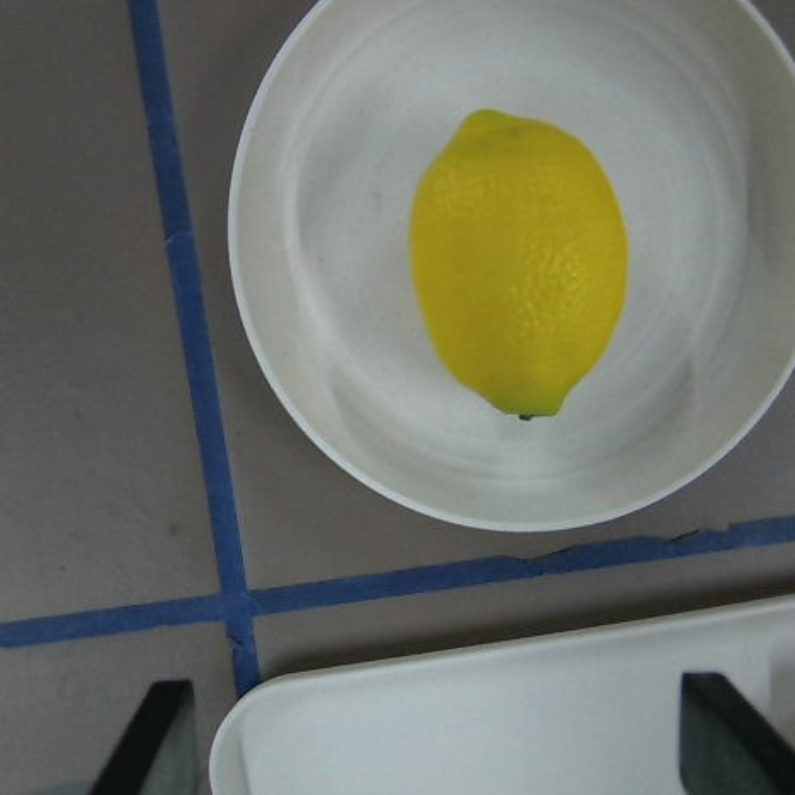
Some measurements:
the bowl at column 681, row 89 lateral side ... Right.
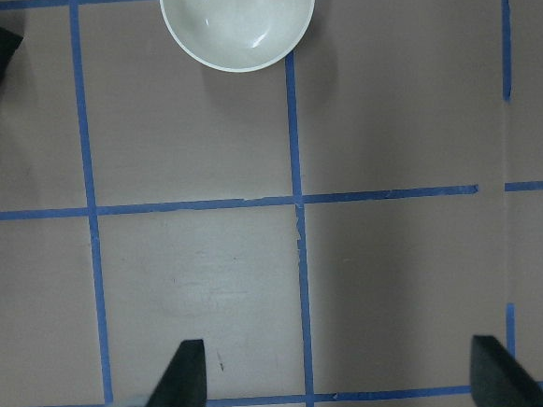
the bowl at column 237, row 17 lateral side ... Left.
